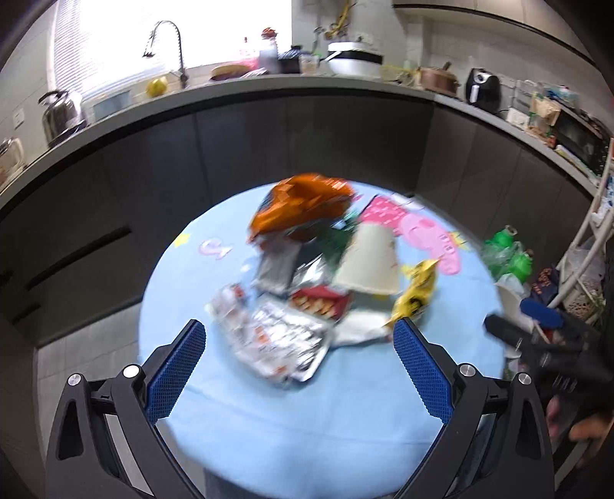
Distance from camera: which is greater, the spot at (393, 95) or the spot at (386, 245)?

spot at (393, 95)

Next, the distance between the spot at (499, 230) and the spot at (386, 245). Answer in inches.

52.6

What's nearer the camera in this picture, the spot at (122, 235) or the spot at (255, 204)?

spot at (255, 204)

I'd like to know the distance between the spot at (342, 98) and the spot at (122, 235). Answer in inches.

40.8

